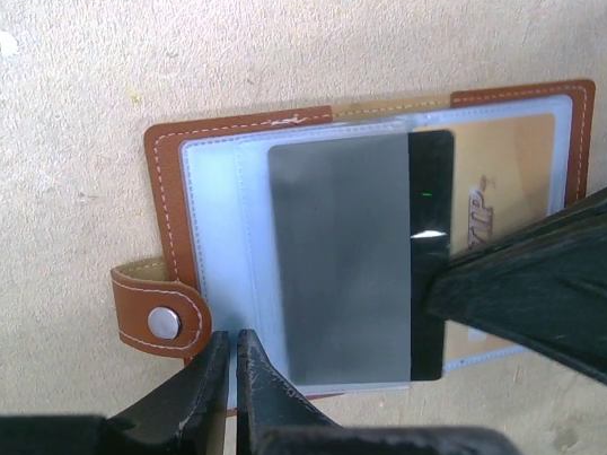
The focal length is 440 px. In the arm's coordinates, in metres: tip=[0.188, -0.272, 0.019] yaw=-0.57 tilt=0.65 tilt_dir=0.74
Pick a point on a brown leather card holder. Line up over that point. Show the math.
Brown leather card holder: pixel (167, 172)
Spot straight below the gripper: (229, 331)
Error right in the picture ≈ -0.019 m
Error up in the picture ≈ 0.054 m
Picture right, in the arm's axes = (cos(yaw), sin(yaw)) = (cos(-0.57), sin(-0.57)) = (0.842, -0.540)
Picture up, in the arm's axes = (-sin(yaw), cos(yaw)) = (0.540, 0.842)
Move = error right * picture right + error up * picture up = -0.019 * (0.842, -0.540) + 0.054 * (0.540, 0.842) = (0.013, 0.056) m
New position = tip + move = (0.188, -0.272) + (0.013, 0.056) = (0.201, -0.216) m
Length of the move = sqrt(0.013^2 + 0.056^2) = 0.057 m
Lined up already (within 0.02 m)? 0.057 >= 0.02, so no
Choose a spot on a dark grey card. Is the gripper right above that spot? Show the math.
Dark grey card: pixel (342, 262)
Spot straight below the gripper: (229, 331)
Error right in the picture ≈ 0.036 m
Error up in the picture ≈ 0.025 m
Picture right, in the arm's axes = (cos(yaw), sin(yaw)) = (cos(-0.57), sin(-0.57)) = (0.842, -0.540)
Picture up, in the arm's axes = (-sin(yaw), cos(yaw)) = (0.540, 0.842)
Move = error right * picture right + error up * picture up = 0.036 * (0.842, -0.540) + 0.025 * (0.540, 0.842) = (0.044, 0.002) m
New position = tip + move = (0.188, -0.272) + (0.044, 0.002) = (0.232, -0.270) m
Length of the move = sqrt(0.044^2 + 0.002^2) = 0.044 m
Lined up (within 0.02 m)? 0.044 >= 0.02, so no
